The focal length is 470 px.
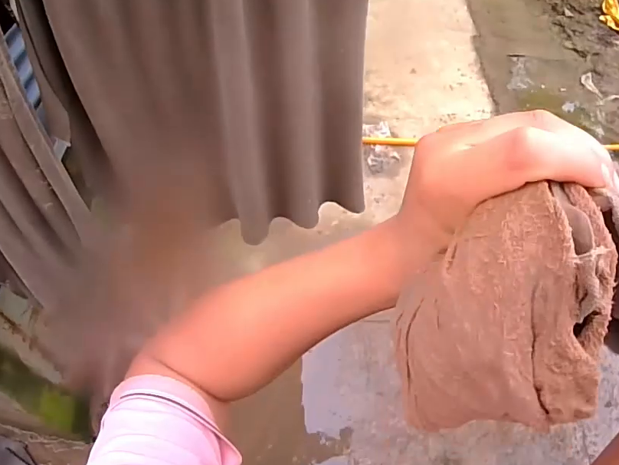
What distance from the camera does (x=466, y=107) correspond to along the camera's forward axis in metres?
2.171

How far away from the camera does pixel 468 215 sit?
7.05 inches

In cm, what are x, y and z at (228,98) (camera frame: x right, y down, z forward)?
(-10.6, -16.0, 56.5)

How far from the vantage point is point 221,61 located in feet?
1.701

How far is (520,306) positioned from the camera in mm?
149

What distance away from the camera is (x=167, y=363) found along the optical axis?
0.316m

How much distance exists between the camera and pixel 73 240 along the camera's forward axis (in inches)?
25.63

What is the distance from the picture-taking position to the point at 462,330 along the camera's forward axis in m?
0.164

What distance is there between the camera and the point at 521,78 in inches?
93.95

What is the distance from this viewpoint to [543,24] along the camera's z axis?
260.4 centimetres

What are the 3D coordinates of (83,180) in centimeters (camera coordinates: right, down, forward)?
(-32.8, -6.5, 61.3)
